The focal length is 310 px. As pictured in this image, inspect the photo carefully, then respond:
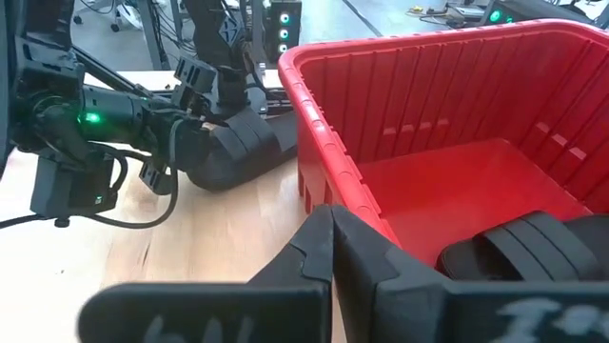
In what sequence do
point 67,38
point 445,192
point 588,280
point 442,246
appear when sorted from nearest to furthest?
point 67,38
point 588,280
point 442,246
point 445,192

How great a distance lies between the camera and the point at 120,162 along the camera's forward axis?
335 millimetres

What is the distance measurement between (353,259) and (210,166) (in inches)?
15.16

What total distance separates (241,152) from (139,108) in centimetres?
14.4

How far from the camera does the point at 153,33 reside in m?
1.573

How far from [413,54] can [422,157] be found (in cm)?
18.8

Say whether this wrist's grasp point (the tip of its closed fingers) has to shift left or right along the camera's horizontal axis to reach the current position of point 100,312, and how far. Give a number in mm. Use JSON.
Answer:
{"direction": "left", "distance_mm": 33}

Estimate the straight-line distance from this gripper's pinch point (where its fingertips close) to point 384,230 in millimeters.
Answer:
89

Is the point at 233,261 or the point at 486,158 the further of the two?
the point at 486,158

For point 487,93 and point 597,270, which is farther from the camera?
point 487,93

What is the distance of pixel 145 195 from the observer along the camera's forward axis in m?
0.447

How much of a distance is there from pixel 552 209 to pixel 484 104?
188mm

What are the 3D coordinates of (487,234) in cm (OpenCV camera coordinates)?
(21.2, 7.3, 35.3)

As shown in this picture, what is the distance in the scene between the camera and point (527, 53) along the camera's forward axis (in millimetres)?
457

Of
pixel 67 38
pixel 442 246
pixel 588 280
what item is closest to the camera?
pixel 67 38

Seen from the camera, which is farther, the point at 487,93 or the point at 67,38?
the point at 487,93

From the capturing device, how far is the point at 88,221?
0.408 meters

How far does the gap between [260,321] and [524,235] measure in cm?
40.0

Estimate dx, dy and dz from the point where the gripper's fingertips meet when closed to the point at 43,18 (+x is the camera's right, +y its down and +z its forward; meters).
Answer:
(-0.215, -0.138, 0.130)

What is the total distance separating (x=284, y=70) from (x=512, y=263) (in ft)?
1.045

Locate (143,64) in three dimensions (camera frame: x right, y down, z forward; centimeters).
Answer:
(-131.1, -87.0, 249.2)

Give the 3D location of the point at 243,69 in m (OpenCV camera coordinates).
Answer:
(-0.108, -0.181, 0.547)

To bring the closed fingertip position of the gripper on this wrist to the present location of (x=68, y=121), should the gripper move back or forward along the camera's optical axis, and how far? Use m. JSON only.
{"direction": "forward", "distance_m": 0.150}

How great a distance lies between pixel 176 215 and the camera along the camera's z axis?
426 millimetres

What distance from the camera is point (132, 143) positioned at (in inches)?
13.47

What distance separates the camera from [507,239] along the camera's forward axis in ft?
1.120

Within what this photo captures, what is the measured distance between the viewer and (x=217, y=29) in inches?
18.49
